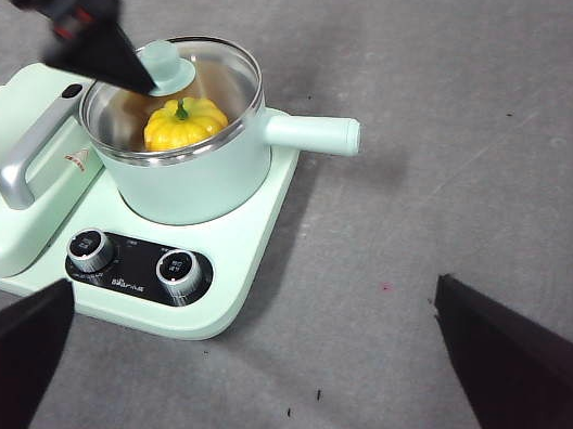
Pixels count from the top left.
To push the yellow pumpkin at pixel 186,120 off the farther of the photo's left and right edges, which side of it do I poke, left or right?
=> left
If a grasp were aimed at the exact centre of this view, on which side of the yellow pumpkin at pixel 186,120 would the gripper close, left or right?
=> right
